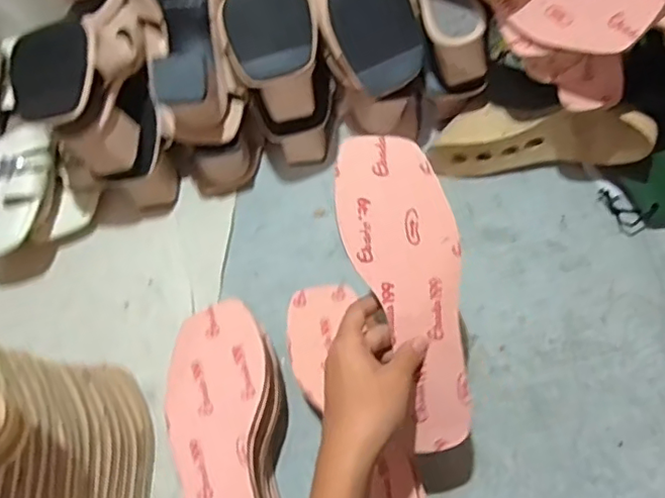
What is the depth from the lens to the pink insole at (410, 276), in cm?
44.7
